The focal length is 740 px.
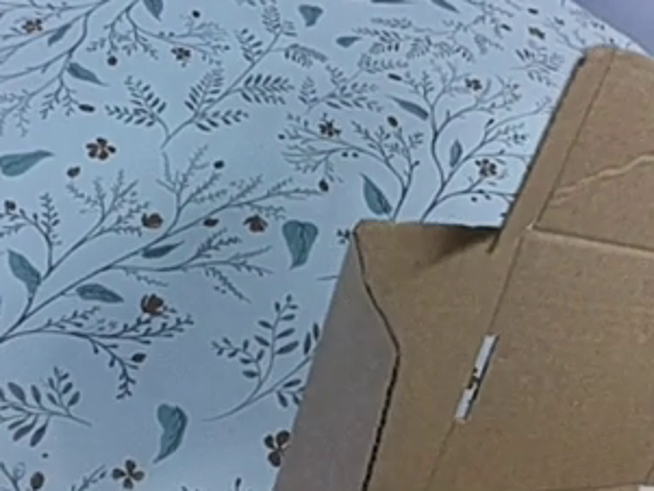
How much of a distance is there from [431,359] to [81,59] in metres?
0.349

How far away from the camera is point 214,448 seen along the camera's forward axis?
310mm

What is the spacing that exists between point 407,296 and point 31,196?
26.1 centimetres

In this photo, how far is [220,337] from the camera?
348 millimetres

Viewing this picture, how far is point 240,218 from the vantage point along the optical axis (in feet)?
1.305

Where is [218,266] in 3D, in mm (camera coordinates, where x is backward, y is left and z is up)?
(-374, 55, -11)

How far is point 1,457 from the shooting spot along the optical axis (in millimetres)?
281

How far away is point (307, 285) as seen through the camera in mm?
379

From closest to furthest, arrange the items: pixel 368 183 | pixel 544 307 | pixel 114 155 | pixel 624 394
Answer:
pixel 544 307, pixel 624 394, pixel 114 155, pixel 368 183

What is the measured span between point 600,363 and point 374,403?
0.102m

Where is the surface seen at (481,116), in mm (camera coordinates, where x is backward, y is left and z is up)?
(-511, -109, 91)

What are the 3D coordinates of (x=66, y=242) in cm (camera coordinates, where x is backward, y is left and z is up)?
(-35.9, 13.2, 0.1)

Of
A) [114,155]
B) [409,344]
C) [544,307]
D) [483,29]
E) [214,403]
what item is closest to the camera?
[409,344]

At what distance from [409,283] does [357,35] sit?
392 millimetres

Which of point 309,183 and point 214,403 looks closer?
point 214,403

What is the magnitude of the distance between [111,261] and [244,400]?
0.099 meters

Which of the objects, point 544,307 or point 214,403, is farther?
point 214,403

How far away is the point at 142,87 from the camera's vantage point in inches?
17.56

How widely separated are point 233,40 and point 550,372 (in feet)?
1.176

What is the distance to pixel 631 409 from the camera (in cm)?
24.3

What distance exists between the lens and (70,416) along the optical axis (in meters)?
0.302

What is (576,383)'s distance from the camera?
0.753 feet

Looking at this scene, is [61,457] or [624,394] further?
[61,457]
